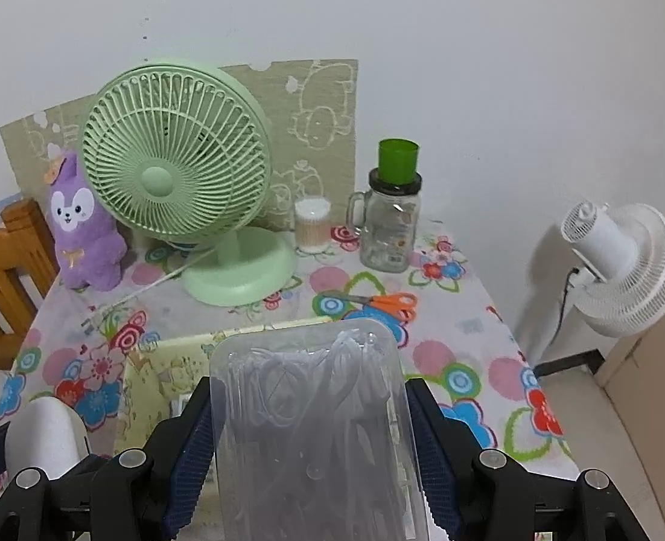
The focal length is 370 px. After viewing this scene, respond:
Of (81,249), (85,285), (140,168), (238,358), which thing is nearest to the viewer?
(238,358)

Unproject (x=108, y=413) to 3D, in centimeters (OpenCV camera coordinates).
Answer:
(-25.8, 16.3, 34.9)

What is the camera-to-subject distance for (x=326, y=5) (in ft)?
1.39

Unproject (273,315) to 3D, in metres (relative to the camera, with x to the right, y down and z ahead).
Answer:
(-0.077, 0.058, 0.477)

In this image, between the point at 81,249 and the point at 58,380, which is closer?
the point at 58,380

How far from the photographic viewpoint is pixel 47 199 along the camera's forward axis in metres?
0.51

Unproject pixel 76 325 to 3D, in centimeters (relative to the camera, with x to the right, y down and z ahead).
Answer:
(-38.0, 7.7, 45.4)

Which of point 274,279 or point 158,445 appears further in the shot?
point 274,279

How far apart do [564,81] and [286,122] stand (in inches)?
20.34

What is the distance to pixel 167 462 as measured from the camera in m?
0.07

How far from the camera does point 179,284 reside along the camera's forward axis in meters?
0.53

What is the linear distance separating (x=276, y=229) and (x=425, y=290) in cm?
27.9

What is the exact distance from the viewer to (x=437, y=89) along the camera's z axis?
52.5 centimetres

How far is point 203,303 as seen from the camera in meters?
0.49

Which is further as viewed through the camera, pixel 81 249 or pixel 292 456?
pixel 81 249

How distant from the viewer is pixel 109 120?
0.29 meters

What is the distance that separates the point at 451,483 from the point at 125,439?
0.889 ft

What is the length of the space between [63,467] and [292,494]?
0.286ft

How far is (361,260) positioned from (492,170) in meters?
0.32

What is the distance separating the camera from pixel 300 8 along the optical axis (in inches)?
16.56

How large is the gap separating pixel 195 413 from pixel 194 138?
274mm

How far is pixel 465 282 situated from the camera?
531 millimetres

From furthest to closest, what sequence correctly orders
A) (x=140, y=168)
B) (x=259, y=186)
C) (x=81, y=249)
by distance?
1. (x=81, y=249)
2. (x=259, y=186)
3. (x=140, y=168)
